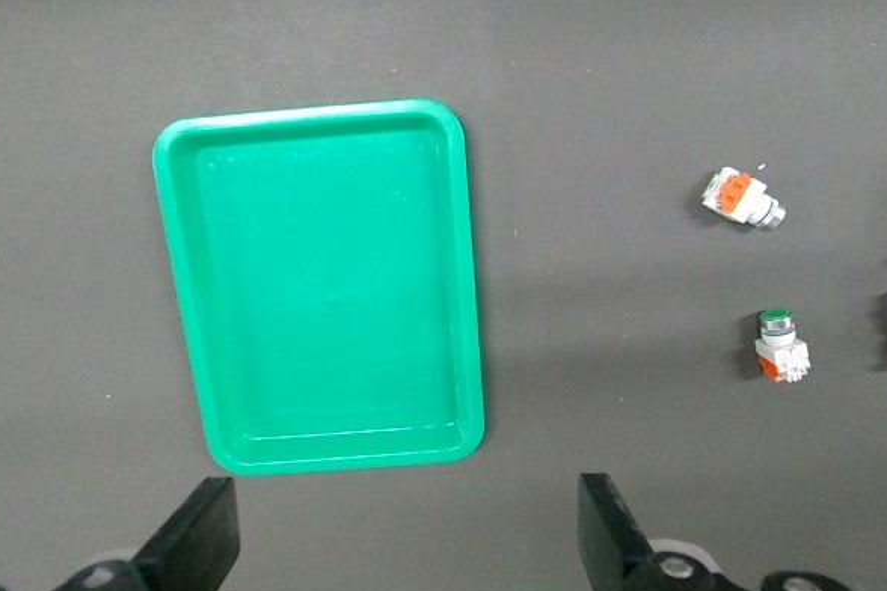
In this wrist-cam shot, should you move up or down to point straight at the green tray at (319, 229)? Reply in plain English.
Go up to aim at the green tray.
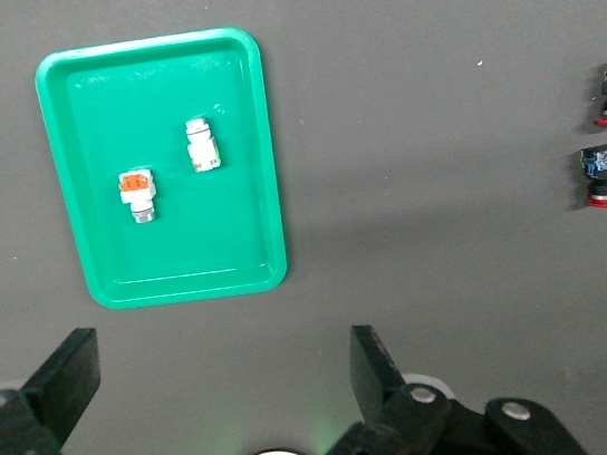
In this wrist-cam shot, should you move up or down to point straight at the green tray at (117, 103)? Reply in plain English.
Go up to aim at the green tray.
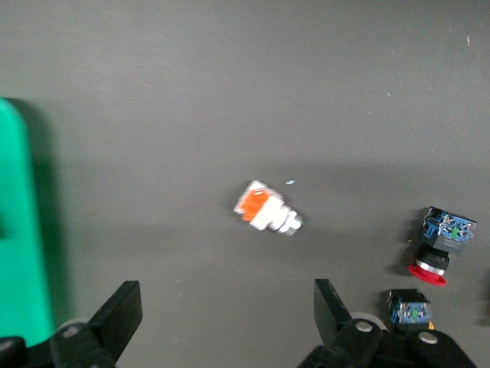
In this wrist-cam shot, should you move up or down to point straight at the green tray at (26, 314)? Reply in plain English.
Go down to aim at the green tray.
